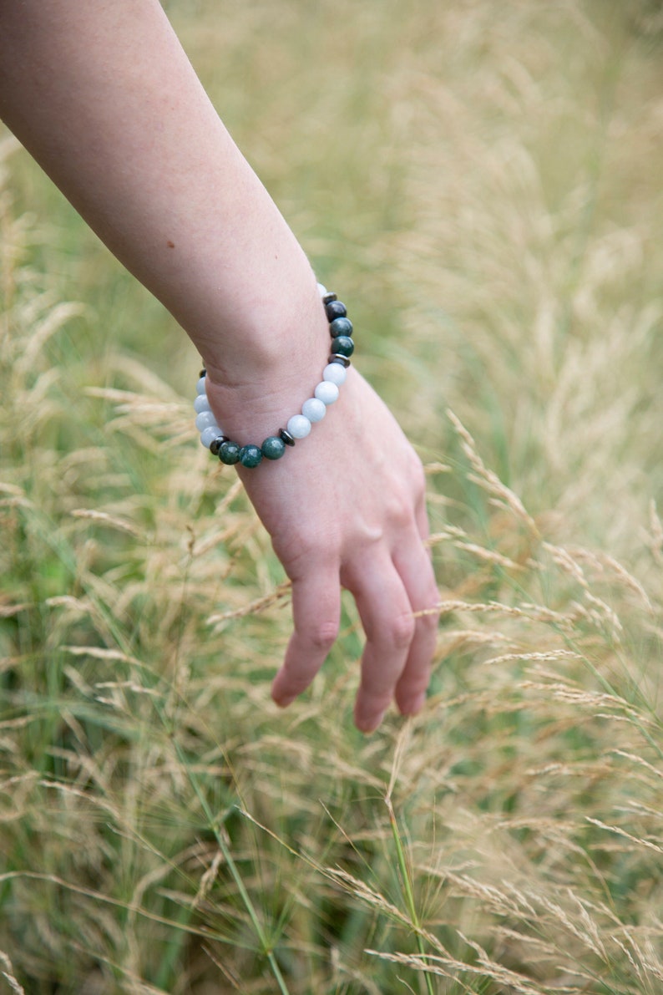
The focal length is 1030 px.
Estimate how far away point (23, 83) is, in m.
0.295
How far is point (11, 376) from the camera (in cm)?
49.9
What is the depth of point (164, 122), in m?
0.309
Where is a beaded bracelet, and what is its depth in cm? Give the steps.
Pixel: (307, 407)
Endpoints: (220, 459), (351, 333)
Size in pixels = √((351 - 220)² + (459 - 333)²) = 182 px
Actual size ≈ 6.3 cm
Distance from the camera = focal length · actual size / size in pixels = 1030 · 6.3 / 182 = 35.7 cm
